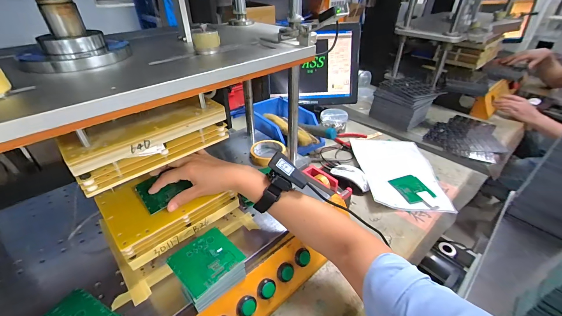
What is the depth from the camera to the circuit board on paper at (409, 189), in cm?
69.6
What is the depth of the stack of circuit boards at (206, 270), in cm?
39.2
